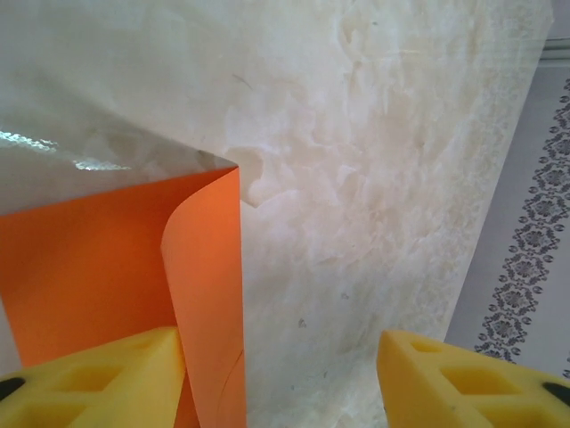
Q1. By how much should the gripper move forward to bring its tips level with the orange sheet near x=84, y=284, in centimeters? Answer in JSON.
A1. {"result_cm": 2.9}

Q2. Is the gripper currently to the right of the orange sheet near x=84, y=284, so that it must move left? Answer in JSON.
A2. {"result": true}

